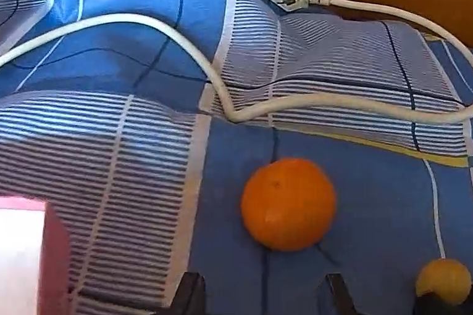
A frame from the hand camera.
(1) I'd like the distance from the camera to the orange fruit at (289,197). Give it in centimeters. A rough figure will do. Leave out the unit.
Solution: 15
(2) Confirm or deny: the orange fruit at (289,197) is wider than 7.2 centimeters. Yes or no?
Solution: No
